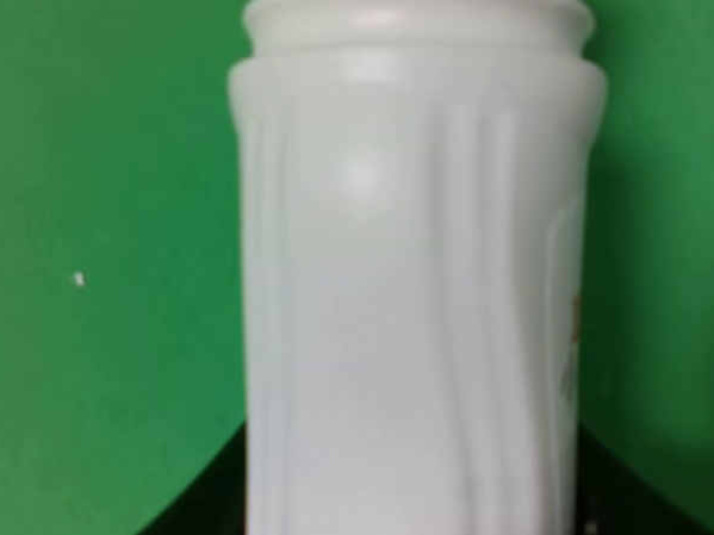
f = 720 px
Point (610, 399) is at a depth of 5.3 inches.
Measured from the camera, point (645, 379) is 5.3 inches away.
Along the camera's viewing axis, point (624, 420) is 5.3 inches out.
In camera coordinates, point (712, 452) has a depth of 5.2 inches.
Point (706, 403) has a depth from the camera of 5.3 inches.
